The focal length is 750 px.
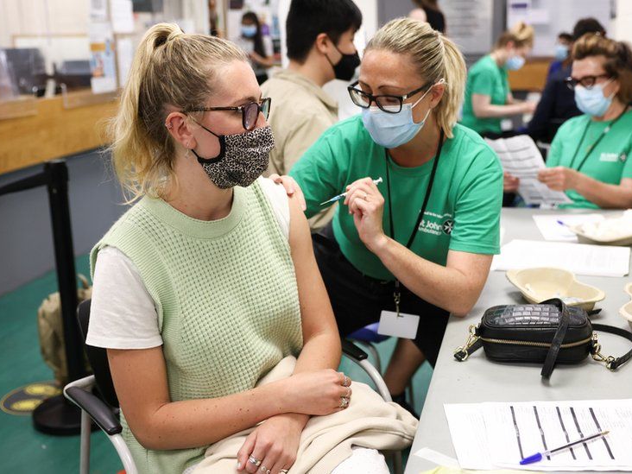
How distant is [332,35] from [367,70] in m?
1.03

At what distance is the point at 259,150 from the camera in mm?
1510

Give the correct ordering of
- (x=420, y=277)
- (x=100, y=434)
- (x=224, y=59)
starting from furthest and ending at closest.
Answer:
(x=100, y=434), (x=420, y=277), (x=224, y=59)

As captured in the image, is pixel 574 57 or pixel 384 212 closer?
pixel 384 212

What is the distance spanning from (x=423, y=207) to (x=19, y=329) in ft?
8.69

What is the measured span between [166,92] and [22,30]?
3.43 m

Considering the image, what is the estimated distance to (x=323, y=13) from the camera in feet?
9.42

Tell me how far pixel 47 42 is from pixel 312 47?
2474 millimetres

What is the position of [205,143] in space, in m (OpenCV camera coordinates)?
(-0.21, -0.18, 1.47)

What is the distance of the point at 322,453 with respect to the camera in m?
1.32

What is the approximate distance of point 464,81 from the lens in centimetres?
209

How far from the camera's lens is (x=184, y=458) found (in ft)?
4.69

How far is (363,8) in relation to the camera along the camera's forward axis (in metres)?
4.01

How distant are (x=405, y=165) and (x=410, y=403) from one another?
3.29 feet

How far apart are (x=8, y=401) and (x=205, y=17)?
4.49 metres

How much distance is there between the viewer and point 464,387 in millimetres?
1384

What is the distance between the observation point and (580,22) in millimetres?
5231

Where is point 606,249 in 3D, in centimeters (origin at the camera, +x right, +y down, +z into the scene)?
(86, 4, 218)

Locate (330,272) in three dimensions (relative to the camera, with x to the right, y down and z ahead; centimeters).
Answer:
(4, 11, 227)

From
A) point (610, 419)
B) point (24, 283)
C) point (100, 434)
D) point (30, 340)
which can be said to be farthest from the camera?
point (24, 283)

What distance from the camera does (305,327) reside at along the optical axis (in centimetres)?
165

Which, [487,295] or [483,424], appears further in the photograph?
[487,295]

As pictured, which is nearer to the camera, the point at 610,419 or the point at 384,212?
the point at 610,419
